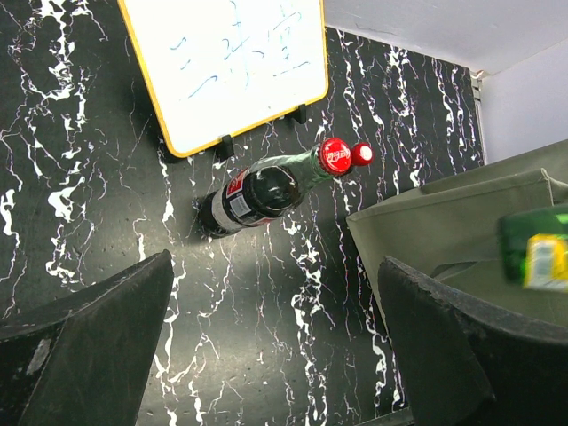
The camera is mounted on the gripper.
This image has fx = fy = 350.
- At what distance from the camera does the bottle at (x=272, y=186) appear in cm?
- 31.4 cm.
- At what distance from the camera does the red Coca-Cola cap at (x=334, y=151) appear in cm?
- 24.8 cm.
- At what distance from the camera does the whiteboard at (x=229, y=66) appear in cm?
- 45.6 cm.
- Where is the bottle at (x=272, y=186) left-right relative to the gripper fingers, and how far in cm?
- Left by 0.4 cm.
